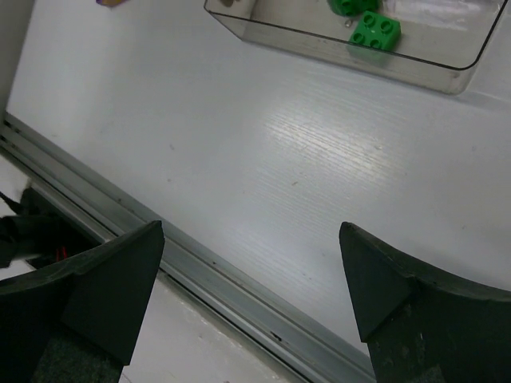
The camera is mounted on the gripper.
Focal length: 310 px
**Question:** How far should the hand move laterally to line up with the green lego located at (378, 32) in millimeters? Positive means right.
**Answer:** 101

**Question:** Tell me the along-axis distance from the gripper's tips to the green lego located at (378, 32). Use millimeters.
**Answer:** 185

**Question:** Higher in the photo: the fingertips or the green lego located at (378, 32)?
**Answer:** the green lego located at (378, 32)

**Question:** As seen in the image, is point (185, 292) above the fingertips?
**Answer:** no

